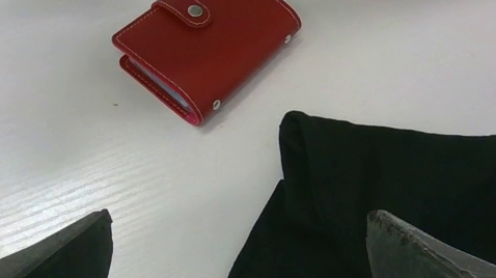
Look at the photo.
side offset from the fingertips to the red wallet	left: 2 cm
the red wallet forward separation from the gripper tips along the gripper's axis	17 cm
